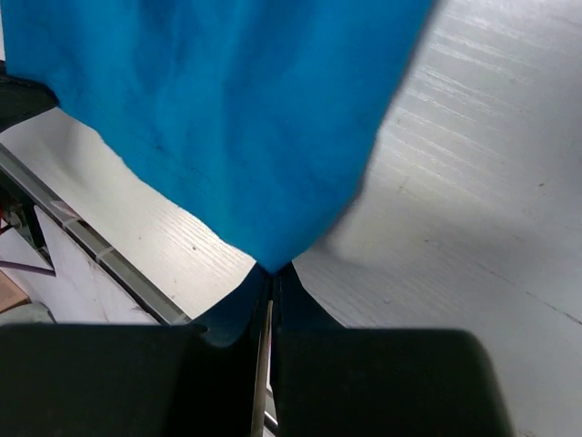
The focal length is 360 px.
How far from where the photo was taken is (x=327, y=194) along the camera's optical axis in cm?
12.8

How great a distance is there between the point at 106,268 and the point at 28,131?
4.97 inches

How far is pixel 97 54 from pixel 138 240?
0.120 m

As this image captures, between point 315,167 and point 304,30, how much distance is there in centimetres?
4.3

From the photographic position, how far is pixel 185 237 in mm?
205

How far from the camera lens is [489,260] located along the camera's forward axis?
0.347 feet

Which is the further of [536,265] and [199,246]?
[199,246]

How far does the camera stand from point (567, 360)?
0.104m

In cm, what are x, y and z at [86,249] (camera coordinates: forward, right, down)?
(30.8, -17.8, 2.3)

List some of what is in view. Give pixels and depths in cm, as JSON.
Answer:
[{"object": "metal rail", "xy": [86, 238], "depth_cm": 30.5}, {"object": "blue t-shirt", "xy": [218, 100], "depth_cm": 13.4}]

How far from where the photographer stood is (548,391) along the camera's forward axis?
0.365 ft

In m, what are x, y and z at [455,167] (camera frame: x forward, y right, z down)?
(0.101, 0.047, -0.016)

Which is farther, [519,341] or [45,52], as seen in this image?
[45,52]

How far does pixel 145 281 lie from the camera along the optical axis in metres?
0.275

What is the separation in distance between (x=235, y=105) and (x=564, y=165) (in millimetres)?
102

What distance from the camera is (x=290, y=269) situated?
12.3cm

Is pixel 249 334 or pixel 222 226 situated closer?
pixel 249 334

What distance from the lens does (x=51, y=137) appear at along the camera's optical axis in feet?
0.860
